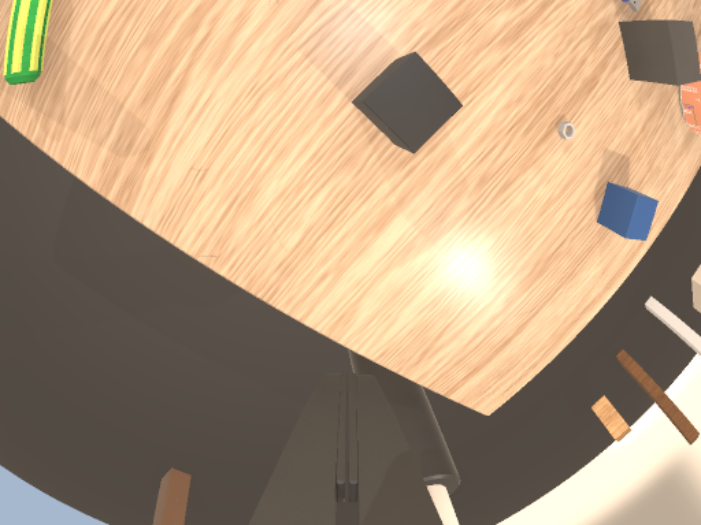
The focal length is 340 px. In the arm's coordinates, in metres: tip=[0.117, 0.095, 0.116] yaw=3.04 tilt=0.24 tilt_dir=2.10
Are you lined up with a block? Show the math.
Block: pixel (408, 103)
Spot straight below the gripper: (325, 258)
Gap right in the picture ~ 0.031 m
Gap up in the picture ~ 0.081 m
Picture right, in the arm's axes = (cos(yaw), sin(yaw)) = (cos(3.04), sin(3.04)) = (-0.995, 0.101)
Picture up, in the arm's axes = (-sin(yaw), cos(yaw)) = (-0.101, -0.995)
Move = gap right * picture right + gap up * picture up = 0.031 * (-0.995, 0.101) + 0.081 * (-0.101, -0.995) = (-0.039, -0.077) m
Target = tip + move = (0.117, 0.095) + (-0.039, -0.077) = (0.078, 0.018) m
Distance to move = sqrt((-0.039)**2 + (-0.077)**2) = 0.086 m
Lined up (within 0.02 m)? 0.086 >= 0.02, so no
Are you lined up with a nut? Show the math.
Nut: pixel (570, 130)
Spot straight below the gripper: (325, 258)
Gap right in the picture ~ 0.143 m
Gap up in the picture ~ 0.078 m
Picture right, in the arm's axes = (cos(yaw), sin(yaw)) = (cos(3.04), sin(3.04)) = (-0.995, 0.101)
Picture up, in the arm's axes = (-sin(yaw), cos(yaw)) = (-0.101, -0.995)
Move = gap right * picture right + gap up * picture up = 0.143 * (-0.995, 0.101) + 0.078 * (-0.101, -0.995) = (-0.150, -0.063) m
Target = tip + move = (0.117, 0.095) + (-0.150, -0.063) = (-0.033, 0.032) m
Distance to move = sqrt((-0.150)**2 + (-0.063)**2) = 0.163 m
Lined up (within 0.02 m)? 0.163 >= 0.02, so no
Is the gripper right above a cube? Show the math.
Cube: pixel (627, 212)
Spot straight below the gripper: (325, 258)
Gap right in the picture ~ 0.190 m
Gap up in the picture ~ 0.035 m
Picture right, in the arm's axes = (cos(yaw), sin(yaw)) = (cos(3.04), sin(3.04)) = (-0.995, 0.101)
Picture up, in the arm's axes = (-sin(yaw), cos(yaw)) = (-0.101, -0.995)
Move = gap right * picture right + gap up * picture up = 0.190 * (-0.995, 0.101) + 0.035 * (-0.101, -0.995) = (-0.193, -0.016) m
Target = tip + move = (0.117, 0.095) + (-0.193, -0.016) = (-0.076, 0.079) m
Distance to move = sqrt((-0.193)**2 + (-0.016)**2) = 0.194 m
Lined up (within 0.02 m)? 0.194 >= 0.02, so no
